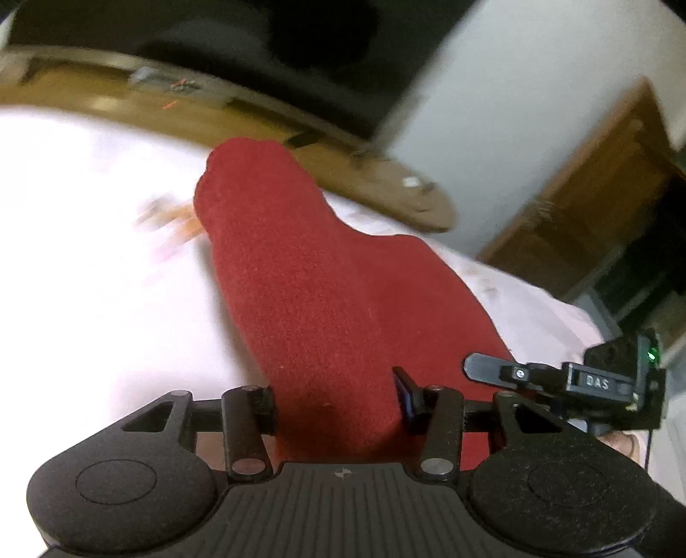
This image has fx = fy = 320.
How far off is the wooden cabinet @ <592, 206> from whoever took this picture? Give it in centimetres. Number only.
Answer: 126.1
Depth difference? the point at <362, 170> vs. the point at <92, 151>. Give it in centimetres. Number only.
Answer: 63.2
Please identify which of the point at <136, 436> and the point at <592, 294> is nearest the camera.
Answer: point at <136, 436>
